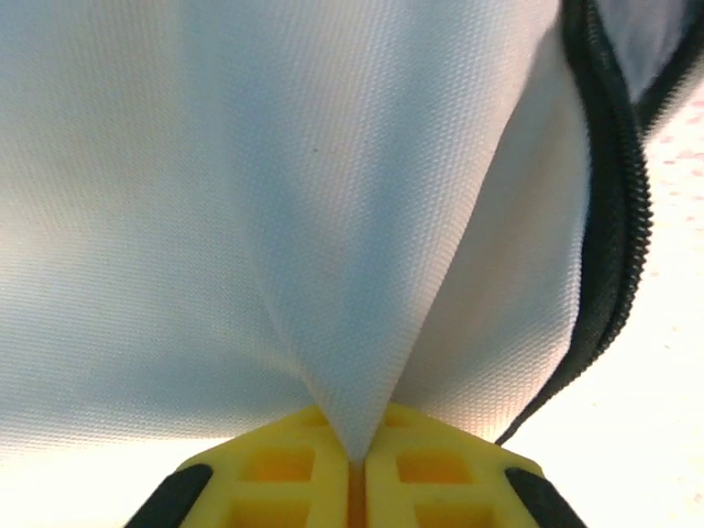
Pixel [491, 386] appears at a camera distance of 8.9 centimetres.
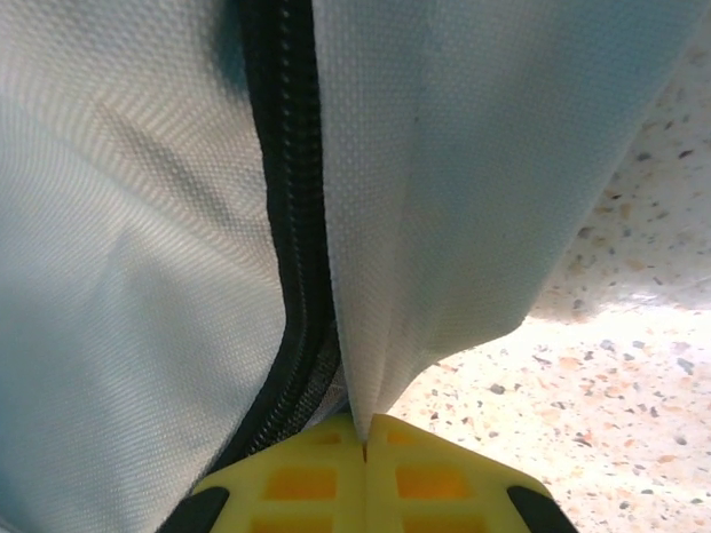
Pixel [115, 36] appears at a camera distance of 6.5 centimetres.
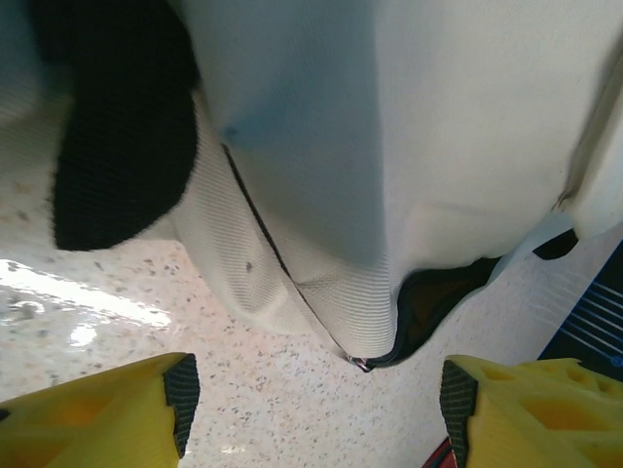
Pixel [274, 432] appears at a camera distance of 23.5 centimetres.
